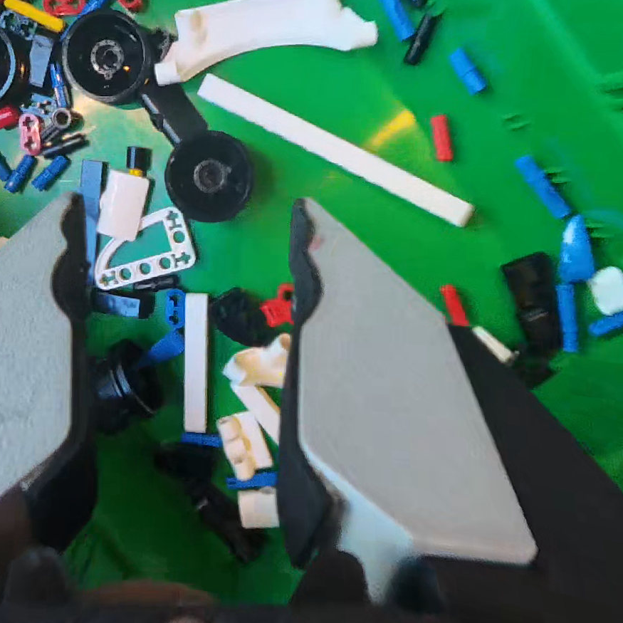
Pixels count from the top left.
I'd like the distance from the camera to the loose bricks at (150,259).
20.6 centimeters

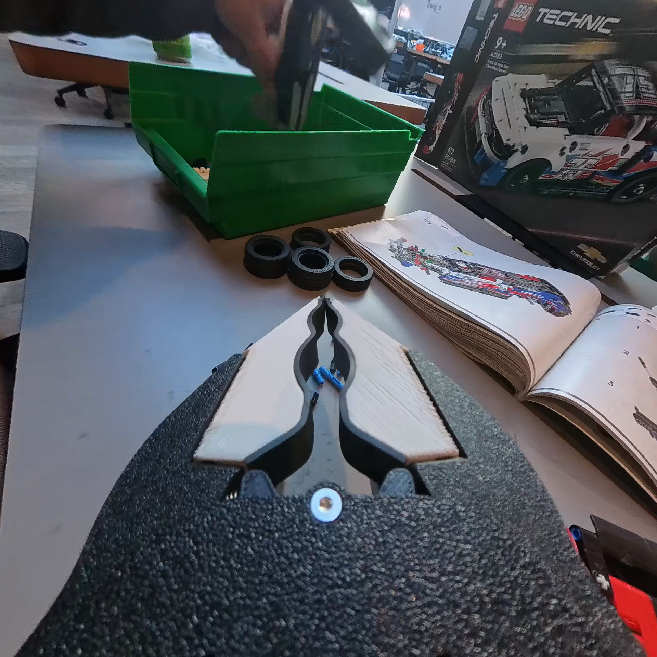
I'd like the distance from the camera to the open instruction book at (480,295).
26.5 centimeters

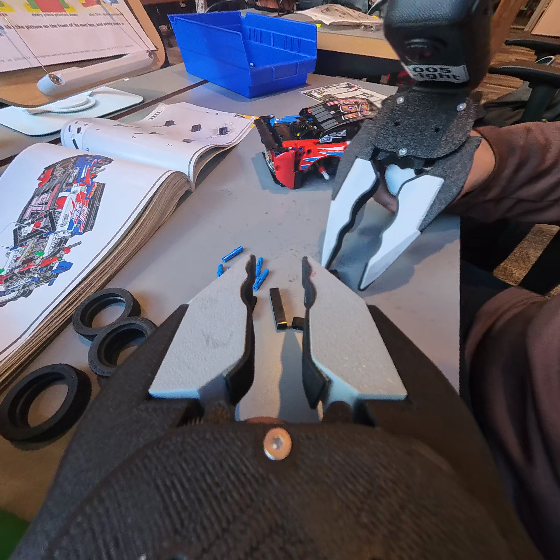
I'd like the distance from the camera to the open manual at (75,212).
23.2 centimeters

